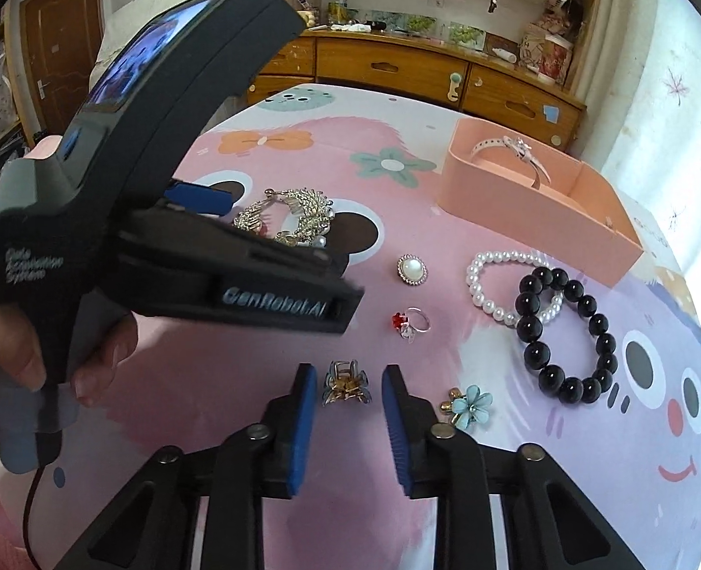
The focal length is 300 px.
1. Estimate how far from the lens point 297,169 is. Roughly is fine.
Estimated at 25 cm.
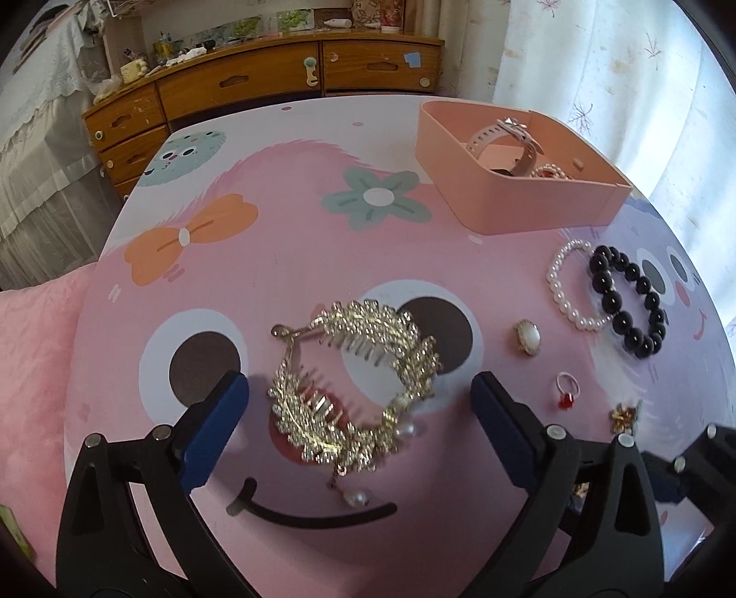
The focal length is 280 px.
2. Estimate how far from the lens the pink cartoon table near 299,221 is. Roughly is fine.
Estimated at 18 cm.
